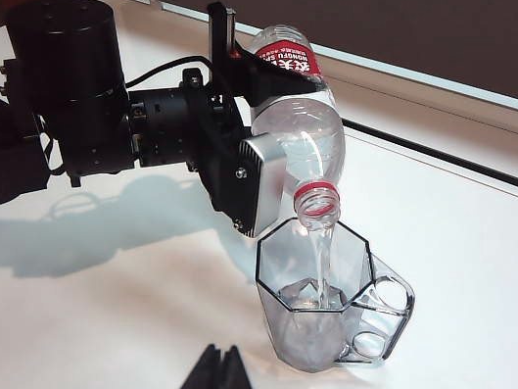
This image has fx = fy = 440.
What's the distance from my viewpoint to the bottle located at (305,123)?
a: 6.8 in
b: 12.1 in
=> b: 12.1 in
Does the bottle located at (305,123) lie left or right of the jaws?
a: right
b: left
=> a: right
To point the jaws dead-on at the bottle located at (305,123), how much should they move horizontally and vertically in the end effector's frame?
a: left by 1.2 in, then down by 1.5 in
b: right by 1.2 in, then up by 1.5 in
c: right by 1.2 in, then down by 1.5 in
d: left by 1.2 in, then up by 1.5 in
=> c: right by 1.2 in, then down by 1.5 in
